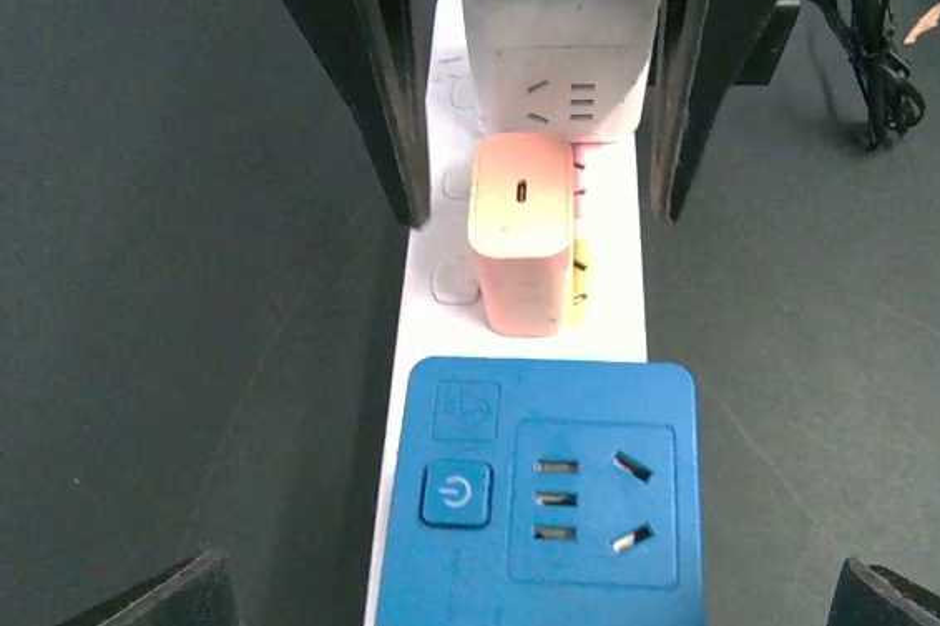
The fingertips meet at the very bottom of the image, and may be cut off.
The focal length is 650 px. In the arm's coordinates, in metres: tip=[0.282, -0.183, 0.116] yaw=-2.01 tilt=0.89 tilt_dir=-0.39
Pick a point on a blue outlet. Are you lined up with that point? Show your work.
Blue outlet: at (543, 528)
Going straight down, the gripper lands at: (546, 615)
Error right in the picture ≈ -0.001 m
Error up in the picture ≈ 0.016 m
Picture right, in the arm's axes = (cos(yaw), sin(yaw)) = (cos(-2.01), sin(-2.01)) = (-0.425, -0.905)
Picture up, in the arm's axes = (-sin(yaw), cos(yaw)) = (0.905, -0.425)
Move = error right × picture right + error up × picture up = -0.001 × (-0.425, -0.905) + 0.016 × (0.905, -0.425) = (0.015, -0.006) m
Target = tip + move = (0.282, -0.183) + (0.015, -0.006) = (0.297, -0.189) m
Distance to move = √(0.015² + (-0.006)²) = 0.016 m
Lined up (within 0.02 m)? 0.016 < 0.02, so yes
